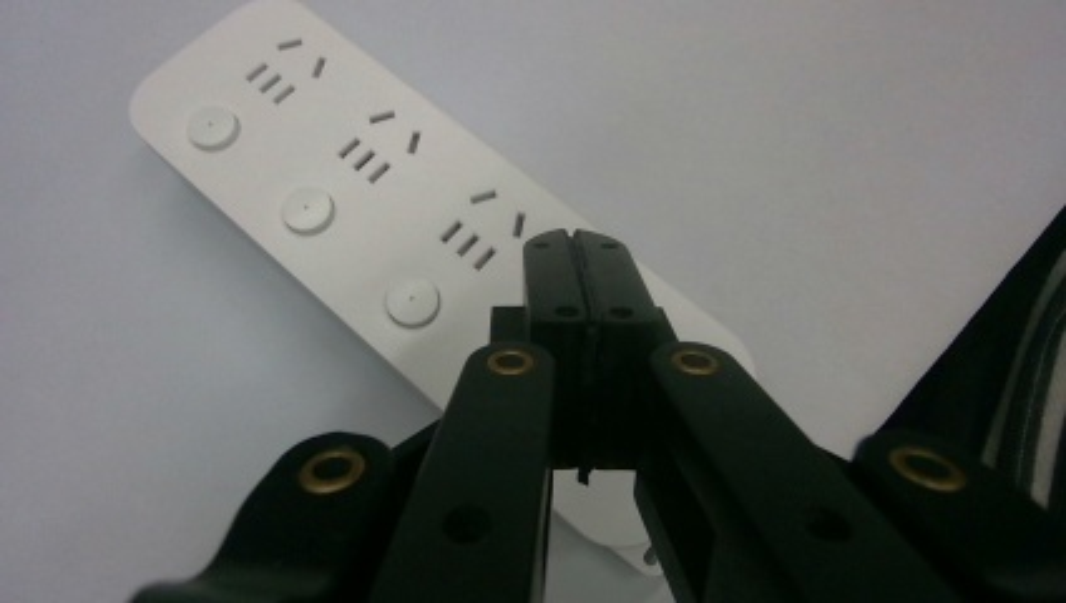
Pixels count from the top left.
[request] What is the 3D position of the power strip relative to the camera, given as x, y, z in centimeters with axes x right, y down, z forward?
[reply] [-4.2, -2.7, 16.0]
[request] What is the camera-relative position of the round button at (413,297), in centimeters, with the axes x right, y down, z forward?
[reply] [-3.3, -0.1, 15.2]
